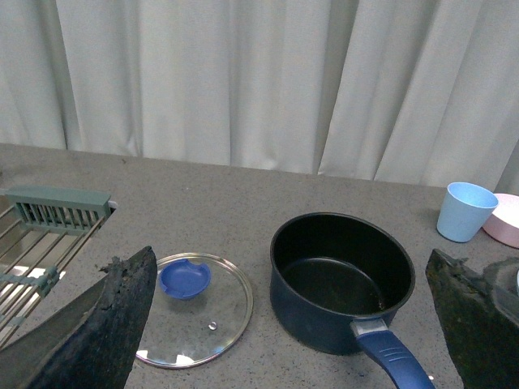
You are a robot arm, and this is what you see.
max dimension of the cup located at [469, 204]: 10.5cm
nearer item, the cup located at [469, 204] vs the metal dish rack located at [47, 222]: The cup
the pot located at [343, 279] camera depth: 45.6cm
